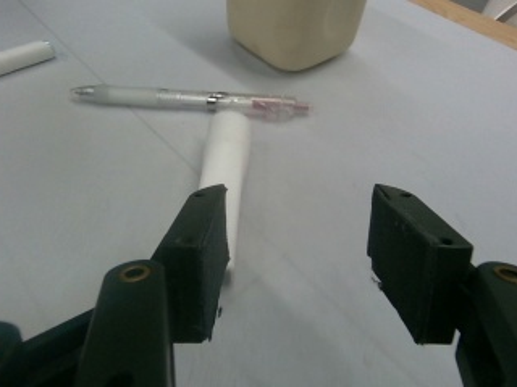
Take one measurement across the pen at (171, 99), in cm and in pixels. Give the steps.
True size ≈ 14.9 cm
Edges: (71, 93), (308, 109)
Apparent size = sqrt((308 - 71)^2 + (109 - 93)^2) = 238 px
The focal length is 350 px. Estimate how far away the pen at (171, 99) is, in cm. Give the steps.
Distance from the camera = focal length * true size / apparent size = 350 * 14.9 / 238 = 21.9 cm
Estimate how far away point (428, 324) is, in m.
0.074
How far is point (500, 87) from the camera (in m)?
0.266
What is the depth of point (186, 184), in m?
0.184
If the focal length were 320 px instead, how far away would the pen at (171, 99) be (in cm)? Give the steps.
Distance from the camera = focal length * true size / apparent size = 320 * 14.9 / 238 = 20.0 cm
